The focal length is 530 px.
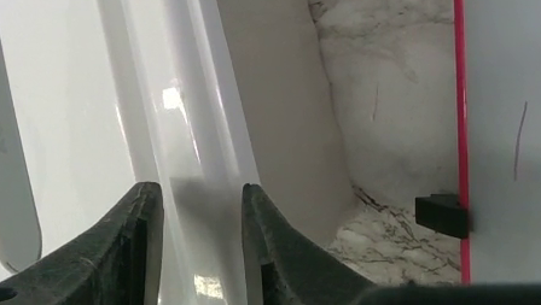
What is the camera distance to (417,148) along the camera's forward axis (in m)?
0.276

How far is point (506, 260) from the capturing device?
21.4 centimetres

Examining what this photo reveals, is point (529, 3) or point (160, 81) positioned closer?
point (160, 81)

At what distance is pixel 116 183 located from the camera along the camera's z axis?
0.165 m

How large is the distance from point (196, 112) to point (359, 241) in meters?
0.179

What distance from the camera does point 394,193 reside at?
28.6 cm

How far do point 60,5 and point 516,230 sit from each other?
0.607ft

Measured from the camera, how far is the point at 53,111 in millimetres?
179

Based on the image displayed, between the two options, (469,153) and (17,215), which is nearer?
(17,215)

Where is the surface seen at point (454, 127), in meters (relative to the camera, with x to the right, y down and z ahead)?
(0.089, -0.013, 0.265)

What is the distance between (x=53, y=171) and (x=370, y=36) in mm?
178

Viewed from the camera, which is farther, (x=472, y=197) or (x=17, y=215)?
(x=472, y=197)

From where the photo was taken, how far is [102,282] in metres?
0.079

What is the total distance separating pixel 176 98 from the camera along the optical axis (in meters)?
0.148

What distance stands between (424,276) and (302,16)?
0.153m

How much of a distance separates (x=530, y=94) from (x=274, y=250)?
0.140 meters

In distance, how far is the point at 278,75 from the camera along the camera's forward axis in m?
0.267

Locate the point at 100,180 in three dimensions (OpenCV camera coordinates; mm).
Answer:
(-56, 9, 169)

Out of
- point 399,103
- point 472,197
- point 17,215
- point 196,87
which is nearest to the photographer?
point 196,87

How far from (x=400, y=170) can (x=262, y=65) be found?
0.091 m

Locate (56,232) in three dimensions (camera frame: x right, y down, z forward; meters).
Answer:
(-0.078, 0.029, 0.185)

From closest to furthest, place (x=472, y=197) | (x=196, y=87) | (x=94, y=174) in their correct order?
1. (x=196, y=87)
2. (x=94, y=174)
3. (x=472, y=197)

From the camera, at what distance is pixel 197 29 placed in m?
0.149
